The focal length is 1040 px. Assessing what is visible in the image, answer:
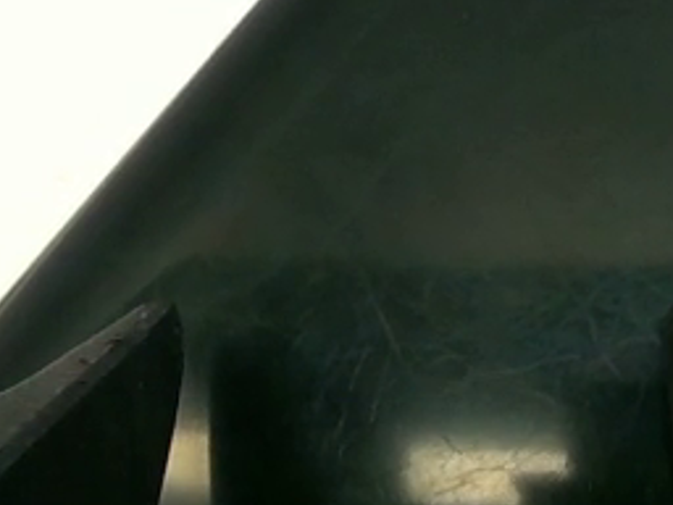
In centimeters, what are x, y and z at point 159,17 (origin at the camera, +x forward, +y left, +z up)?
(39.8, 6.8, 9.0)

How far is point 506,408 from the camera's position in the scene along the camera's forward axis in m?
0.153

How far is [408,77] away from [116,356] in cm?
7.1

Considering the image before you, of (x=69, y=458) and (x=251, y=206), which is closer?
(x=69, y=458)

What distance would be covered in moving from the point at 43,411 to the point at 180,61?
0.299 metres

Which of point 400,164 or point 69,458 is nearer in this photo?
point 69,458

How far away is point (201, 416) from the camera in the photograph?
0.530ft

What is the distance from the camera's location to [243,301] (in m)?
0.166

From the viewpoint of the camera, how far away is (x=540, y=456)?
15.0 cm

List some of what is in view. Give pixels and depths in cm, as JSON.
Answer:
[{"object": "box", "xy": [632, 143], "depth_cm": 15.9}]

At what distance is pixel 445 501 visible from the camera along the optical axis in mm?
151

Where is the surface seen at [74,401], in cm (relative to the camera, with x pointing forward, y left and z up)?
(11.2, 2.7, -1.5)

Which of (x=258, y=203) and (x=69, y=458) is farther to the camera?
(x=258, y=203)

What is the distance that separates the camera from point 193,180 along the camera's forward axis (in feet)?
0.573

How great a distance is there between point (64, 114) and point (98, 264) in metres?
0.237

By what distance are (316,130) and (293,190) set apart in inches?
0.43

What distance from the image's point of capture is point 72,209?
0.388 m

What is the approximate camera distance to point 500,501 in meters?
0.150
